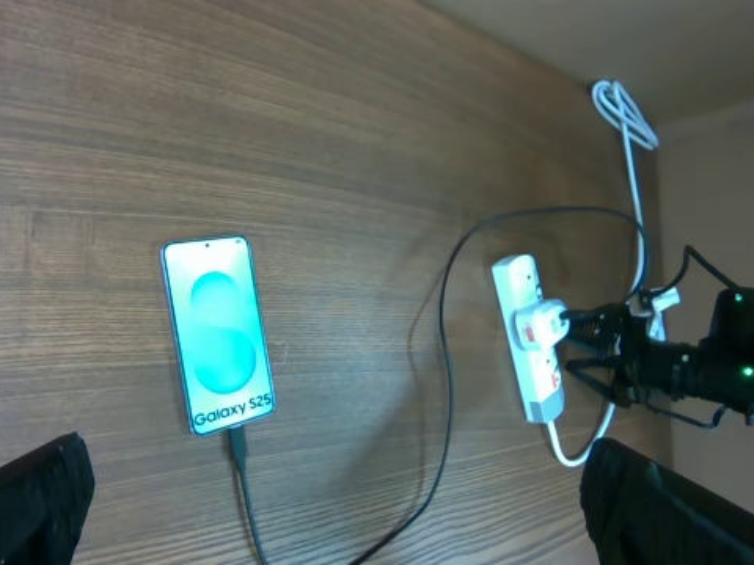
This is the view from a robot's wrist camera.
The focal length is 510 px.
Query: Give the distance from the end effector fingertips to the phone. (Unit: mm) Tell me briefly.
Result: Distance is 306 mm.
